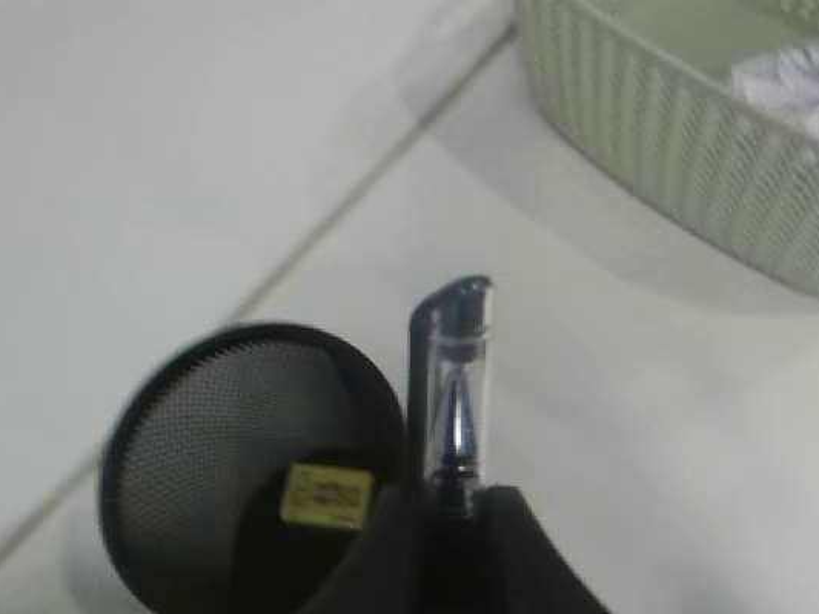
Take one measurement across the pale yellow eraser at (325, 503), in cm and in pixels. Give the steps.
Physical size ≈ 2.3 cm
Opposite edges: (322, 526), (331, 465)
Size in the image = √((331 - 322)² + (526 - 465)²) = 62 px
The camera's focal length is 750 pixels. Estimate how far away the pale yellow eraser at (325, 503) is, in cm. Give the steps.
Distance = focal length × physical size / size in the image = 750 × 2.3 / 62 = 27.8 cm
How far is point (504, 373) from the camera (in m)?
0.315
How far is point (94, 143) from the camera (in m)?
0.394
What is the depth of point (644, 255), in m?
0.335
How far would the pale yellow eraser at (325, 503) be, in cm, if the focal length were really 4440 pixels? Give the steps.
Distance = focal length × physical size / size in the image = 4440 × 2.3 / 62 = 164.7 cm
